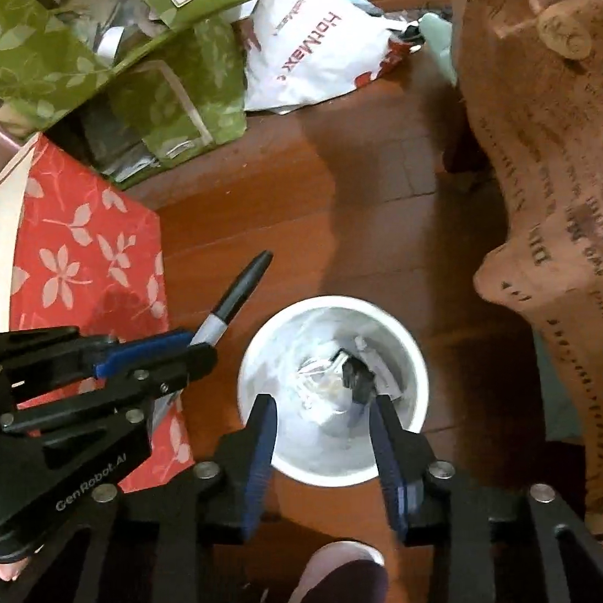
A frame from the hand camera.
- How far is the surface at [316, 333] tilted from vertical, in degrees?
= 7
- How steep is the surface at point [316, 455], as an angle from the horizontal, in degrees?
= 88
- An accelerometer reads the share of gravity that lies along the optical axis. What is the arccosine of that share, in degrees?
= 19
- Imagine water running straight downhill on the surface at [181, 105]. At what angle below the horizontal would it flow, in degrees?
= 85
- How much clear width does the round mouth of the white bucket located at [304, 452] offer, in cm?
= 17.0
